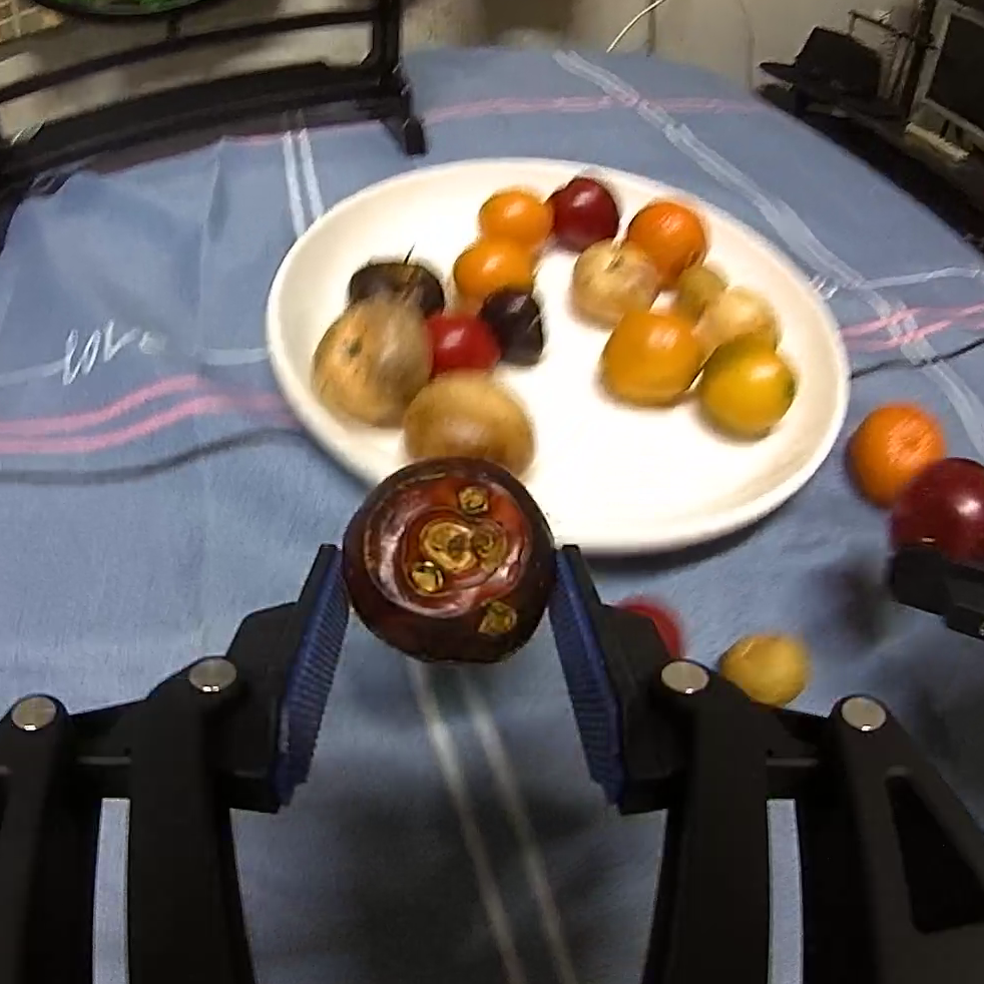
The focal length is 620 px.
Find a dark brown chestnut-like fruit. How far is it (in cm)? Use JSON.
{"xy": [448, 564], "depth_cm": 10.6}
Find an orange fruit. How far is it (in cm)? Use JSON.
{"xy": [894, 442], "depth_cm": 20.4}
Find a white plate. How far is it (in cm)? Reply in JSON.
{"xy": [621, 478], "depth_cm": 22.2}
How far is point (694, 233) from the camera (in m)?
0.282
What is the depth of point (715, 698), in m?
0.070
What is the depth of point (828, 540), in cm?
20.2
